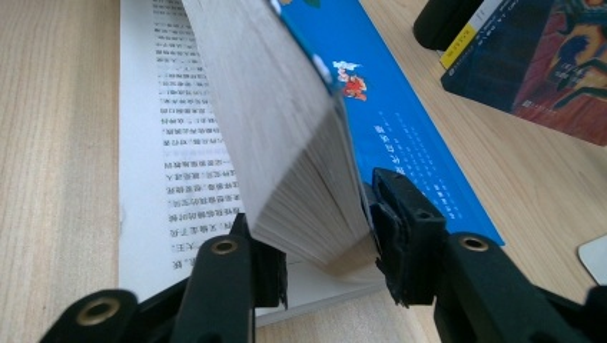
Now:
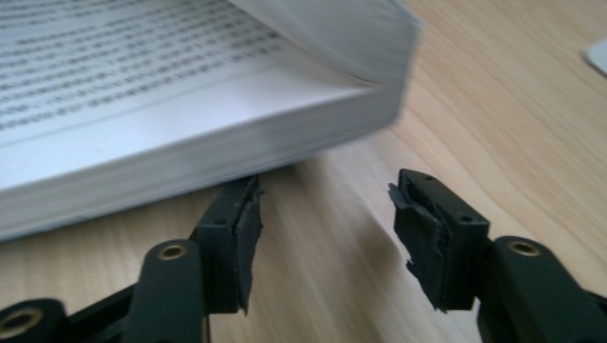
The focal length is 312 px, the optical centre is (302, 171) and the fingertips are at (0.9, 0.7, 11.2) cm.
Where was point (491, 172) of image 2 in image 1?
out of view
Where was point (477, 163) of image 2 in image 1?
out of view
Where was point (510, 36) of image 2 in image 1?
[523, 220]
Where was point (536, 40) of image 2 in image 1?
[541, 228]
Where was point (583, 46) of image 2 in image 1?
[576, 243]
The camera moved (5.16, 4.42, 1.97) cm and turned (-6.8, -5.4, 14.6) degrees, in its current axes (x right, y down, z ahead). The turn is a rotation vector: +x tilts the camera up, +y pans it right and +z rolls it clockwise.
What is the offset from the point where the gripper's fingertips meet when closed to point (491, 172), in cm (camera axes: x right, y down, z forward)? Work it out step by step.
Same point in image 1: out of view, so can't triangulate
Depth ≈ 12.8 cm
Right of the camera = (x - centre x) × depth / focal length = (491 - 302) × 12.8 / 312 = 7.8 cm
Down from the camera = (y - centre y) × depth / focal length = (172 - 171) × 12.8 / 312 = 0.0 cm
Offset = (right, down, depth) - fingertips = (7.8, 0.0, 12.8) - (0.9, 0.7, 11.2) = (6.9, -0.7, 1.6) cm
Is that point where the fingertips would close? no
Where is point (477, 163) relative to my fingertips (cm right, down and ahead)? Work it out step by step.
Same point in image 1: out of view, so can't triangulate
Depth ≈ 13.0 cm
Right of the camera = (x - centre x) × depth / focal length = (477 - 302) × 13.0 / 312 = 7.3 cm
Down from the camera = (y - centre y) × depth / focal length = (163 - 171) × 13.0 / 312 = -0.3 cm
Offset = (right, down, depth) - fingertips = (7.3, -0.3, 13.0) - (0.9, 0.7, 11.2) = (6.4, -1.0, 1.8) cm
Is that point where the fingertips would close? no
